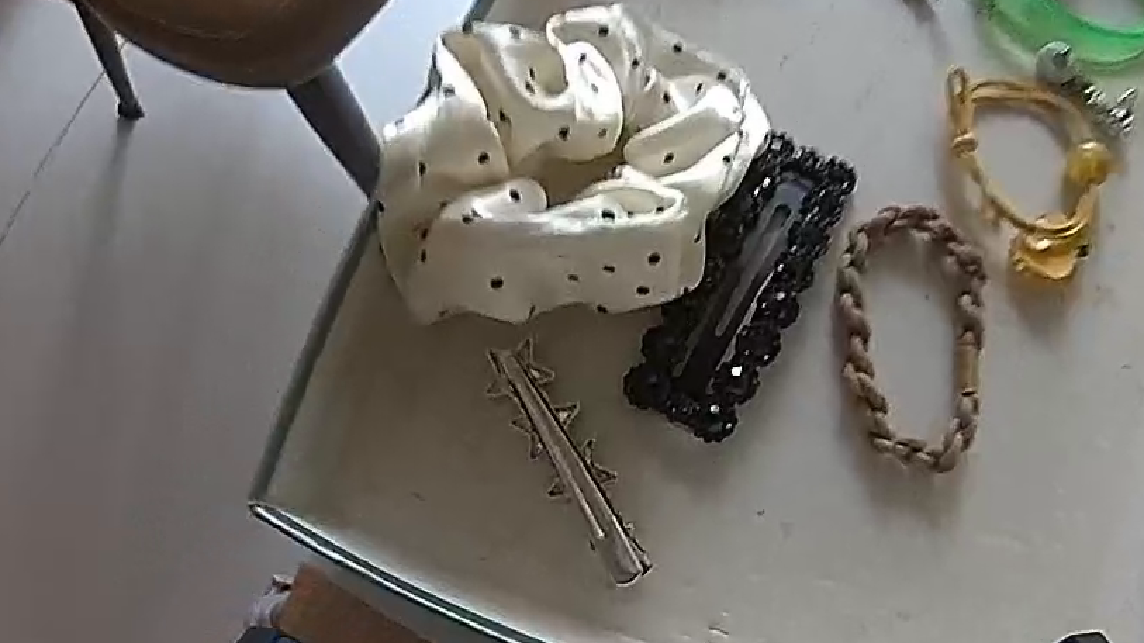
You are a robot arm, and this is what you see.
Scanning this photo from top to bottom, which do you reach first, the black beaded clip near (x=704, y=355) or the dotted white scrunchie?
The dotted white scrunchie.
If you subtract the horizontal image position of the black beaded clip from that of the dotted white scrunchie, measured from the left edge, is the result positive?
No.
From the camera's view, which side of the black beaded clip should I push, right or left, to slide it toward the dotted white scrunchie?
Right.
